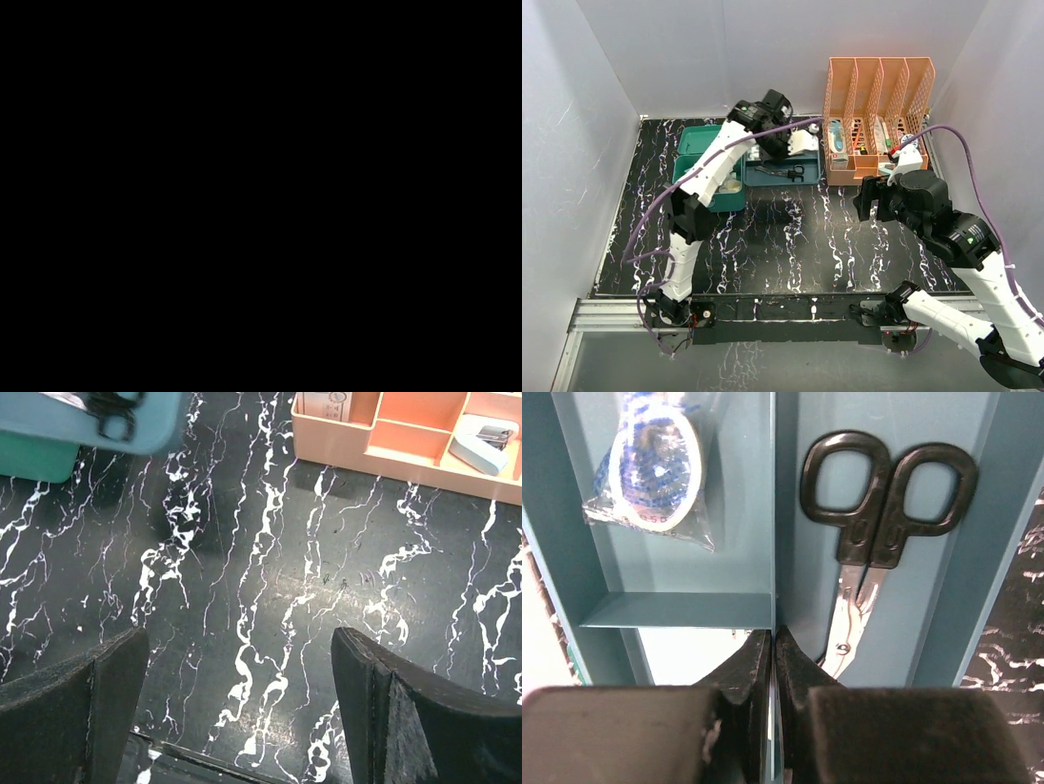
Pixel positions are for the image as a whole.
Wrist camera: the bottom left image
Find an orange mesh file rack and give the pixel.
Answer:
(409, 428)

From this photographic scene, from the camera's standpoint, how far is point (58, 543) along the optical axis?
19.11 inches

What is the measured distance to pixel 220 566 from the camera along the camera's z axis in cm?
45.4

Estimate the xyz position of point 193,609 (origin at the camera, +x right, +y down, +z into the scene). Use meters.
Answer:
(-0.082, 0.025, 0.450)

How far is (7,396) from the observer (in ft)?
1.048

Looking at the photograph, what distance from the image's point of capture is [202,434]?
19.10 inches

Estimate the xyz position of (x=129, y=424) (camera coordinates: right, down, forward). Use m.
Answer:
(-0.104, -0.129, 0.294)

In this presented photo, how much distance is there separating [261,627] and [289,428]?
0.252 metres

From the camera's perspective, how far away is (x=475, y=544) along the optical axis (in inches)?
16.59

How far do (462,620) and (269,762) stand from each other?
0.869ft

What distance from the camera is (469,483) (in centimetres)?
40.8

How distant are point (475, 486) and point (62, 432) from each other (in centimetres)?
41.5

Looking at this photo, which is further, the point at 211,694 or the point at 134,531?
the point at 134,531

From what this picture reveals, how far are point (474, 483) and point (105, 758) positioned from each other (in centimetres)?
44.1

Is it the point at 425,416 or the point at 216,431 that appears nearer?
the point at 425,416

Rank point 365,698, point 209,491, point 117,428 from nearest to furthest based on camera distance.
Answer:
point 365,698 → point 117,428 → point 209,491

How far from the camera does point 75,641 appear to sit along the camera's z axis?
0.461m

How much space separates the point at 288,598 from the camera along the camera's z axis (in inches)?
17.24
